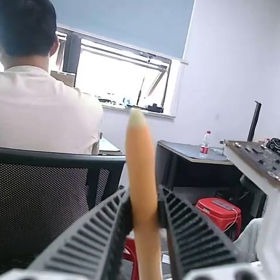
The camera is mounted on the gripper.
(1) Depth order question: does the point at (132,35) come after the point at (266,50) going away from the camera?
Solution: no
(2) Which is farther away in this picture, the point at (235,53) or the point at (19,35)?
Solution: the point at (235,53)
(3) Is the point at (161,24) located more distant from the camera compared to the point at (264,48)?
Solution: no
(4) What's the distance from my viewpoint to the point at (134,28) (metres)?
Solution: 2.28 metres
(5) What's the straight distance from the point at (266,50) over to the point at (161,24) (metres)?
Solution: 1.32 metres
